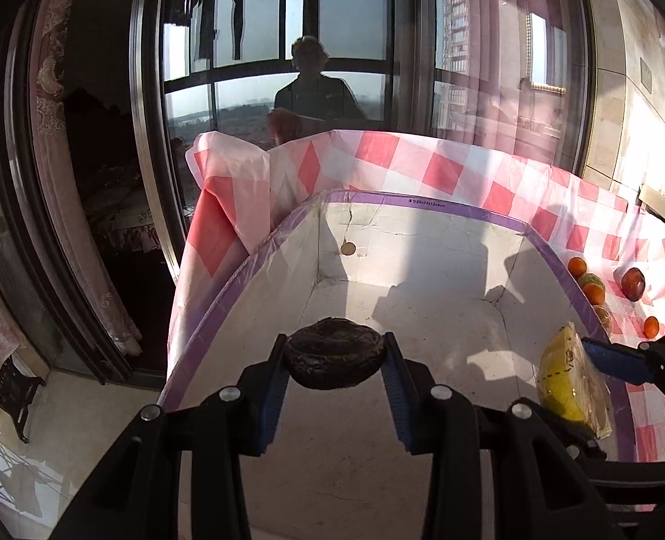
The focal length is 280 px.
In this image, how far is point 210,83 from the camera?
0.440 metres

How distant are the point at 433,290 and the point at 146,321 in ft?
4.631

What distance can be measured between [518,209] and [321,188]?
33.9cm

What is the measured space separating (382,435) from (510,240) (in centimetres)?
24.1

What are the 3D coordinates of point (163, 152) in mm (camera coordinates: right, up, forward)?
(-348, 242, 453)

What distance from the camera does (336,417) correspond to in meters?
0.207

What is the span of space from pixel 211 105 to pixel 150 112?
13.4 centimetres

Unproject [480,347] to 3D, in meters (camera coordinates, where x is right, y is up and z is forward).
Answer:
(0.159, -0.083, 0.259)

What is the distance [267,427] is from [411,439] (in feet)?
0.137

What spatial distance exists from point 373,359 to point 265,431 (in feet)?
0.161

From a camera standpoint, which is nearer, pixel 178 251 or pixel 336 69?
pixel 336 69

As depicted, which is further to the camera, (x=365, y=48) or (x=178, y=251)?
(x=178, y=251)

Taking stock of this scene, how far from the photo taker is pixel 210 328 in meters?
0.144

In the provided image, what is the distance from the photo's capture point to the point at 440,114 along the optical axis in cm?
44.8

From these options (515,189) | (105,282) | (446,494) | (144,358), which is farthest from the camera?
(144,358)

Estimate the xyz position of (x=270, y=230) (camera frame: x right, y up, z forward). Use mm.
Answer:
(-50, 31, 216)

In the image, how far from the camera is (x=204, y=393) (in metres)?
0.134

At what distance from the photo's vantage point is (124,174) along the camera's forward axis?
4.478 ft

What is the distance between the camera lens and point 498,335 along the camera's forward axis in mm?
269

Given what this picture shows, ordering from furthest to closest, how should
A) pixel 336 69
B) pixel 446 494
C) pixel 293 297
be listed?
pixel 336 69 > pixel 293 297 > pixel 446 494

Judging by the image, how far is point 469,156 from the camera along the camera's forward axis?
37.4cm

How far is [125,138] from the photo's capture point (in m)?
1.235

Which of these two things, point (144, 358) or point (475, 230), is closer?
point (475, 230)
